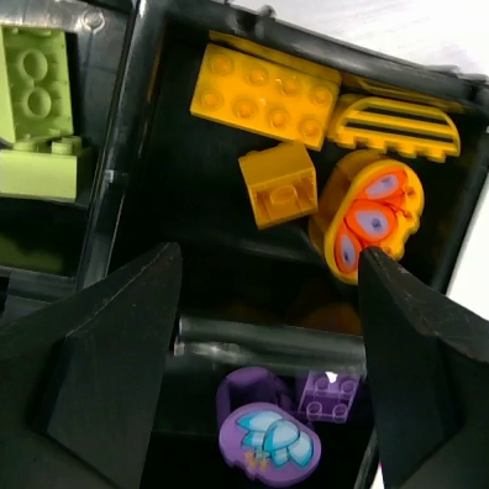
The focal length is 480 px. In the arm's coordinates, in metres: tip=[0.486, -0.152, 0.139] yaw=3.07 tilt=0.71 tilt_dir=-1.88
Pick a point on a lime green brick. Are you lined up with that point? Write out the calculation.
Lime green brick: at (21, 69)
Going straight down, the gripper lands at: (232, 192)
Error right in the image ≈ -0.089 m
Error up in the image ≈ 0.059 m
Image right, in the arm's axes = (cos(yaw), sin(yaw)) = (cos(3.07), sin(3.07)) = (-0.997, 0.072)
Image up, in the arm's axes = (-sin(yaw), cos(yaw)) = (-0.072, -0.997)
Move = error right * image right + error up * image up = -0.089 * (-0.997, 0.072) + 0.059 * (-0.072, -0.997) = (0.084, -0.065) m
Goal = tip + move = (0.486, -0.152) + (0.084, -0.065) = (0.570, -0.217) m
Distance to move = sqrt(0.084^2 + (-0.065)^2) = 0.106 m
Lined up (within 0.02 m)? 0.106 >= 0.02, so no
